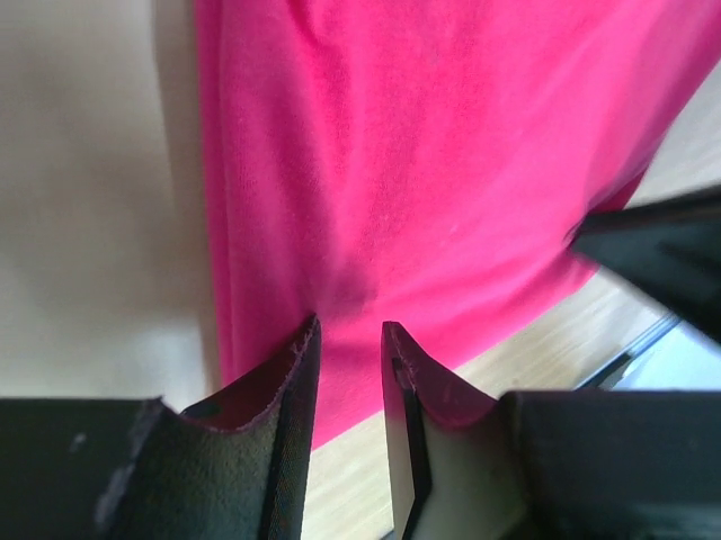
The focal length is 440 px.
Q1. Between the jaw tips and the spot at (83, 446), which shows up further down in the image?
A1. The spot at (83, 446).

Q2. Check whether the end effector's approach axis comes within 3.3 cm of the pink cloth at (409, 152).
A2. No.

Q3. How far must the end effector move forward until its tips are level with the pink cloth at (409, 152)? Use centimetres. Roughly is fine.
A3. ~3 cm.

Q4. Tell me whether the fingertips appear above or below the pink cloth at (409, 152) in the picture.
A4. Below.

